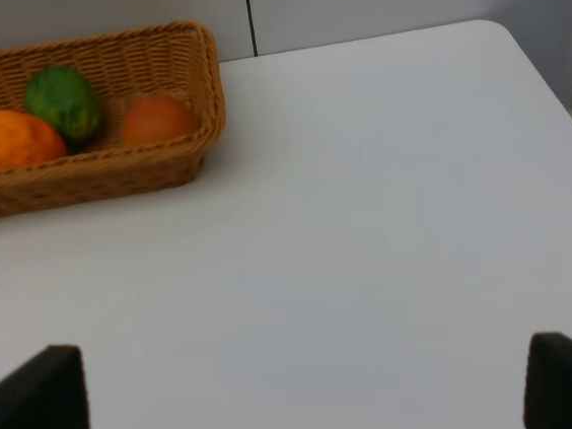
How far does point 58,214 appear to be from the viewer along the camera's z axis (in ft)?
1.760

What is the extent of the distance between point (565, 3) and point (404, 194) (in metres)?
0.358

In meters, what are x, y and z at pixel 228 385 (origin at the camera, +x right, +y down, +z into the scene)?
(-0.038, 0.114, 0.406)

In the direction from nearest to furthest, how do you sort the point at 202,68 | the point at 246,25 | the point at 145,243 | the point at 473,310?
the point at 473,310
the point at 145,243
the point at 202,68
the point at 246,25

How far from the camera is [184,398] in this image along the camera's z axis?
40.3cm

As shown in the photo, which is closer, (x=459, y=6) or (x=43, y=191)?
(x=43, y=191)

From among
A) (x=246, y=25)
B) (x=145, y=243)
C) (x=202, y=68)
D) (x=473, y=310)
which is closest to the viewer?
(x=473, y=310)

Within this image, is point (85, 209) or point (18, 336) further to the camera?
point (85, 209)

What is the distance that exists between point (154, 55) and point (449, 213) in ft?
1.111

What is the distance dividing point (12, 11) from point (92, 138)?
0.498 feet

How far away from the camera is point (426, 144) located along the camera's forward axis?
1.821ft

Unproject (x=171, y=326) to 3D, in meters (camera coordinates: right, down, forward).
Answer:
(-0.083, 0.081, 0.444)

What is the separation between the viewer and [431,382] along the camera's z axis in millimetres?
393

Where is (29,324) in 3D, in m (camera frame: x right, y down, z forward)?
(-0.190, 0.081, 0.458)

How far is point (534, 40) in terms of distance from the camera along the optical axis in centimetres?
72.8

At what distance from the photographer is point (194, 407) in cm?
39.8

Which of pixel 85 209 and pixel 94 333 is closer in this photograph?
pixel 94 333

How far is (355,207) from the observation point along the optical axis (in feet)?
1.669

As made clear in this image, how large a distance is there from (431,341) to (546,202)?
0.165m

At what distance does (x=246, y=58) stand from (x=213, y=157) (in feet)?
0.553

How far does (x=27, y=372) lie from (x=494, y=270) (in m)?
0.399

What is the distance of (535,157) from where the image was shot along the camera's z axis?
530 millimetres

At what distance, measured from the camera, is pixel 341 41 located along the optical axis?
2.260 feet
